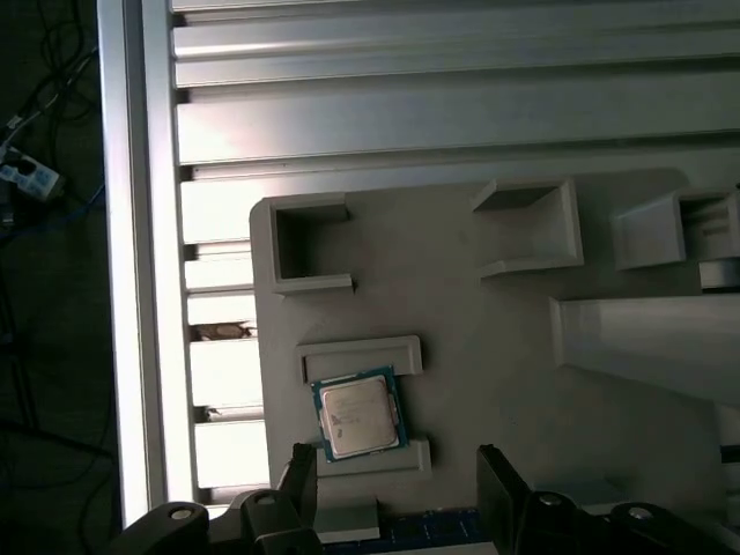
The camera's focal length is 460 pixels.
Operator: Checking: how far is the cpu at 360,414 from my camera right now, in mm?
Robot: approximately 203mm
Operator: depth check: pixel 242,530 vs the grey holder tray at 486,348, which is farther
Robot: the grey holder tray at 486,348
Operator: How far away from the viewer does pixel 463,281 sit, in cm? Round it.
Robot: approximately 22cm
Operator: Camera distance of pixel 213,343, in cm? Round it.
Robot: approximately 22cm
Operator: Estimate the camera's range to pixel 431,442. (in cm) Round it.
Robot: approximately 22cm
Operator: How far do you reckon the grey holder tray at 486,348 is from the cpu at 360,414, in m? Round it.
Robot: approximately 0.07m
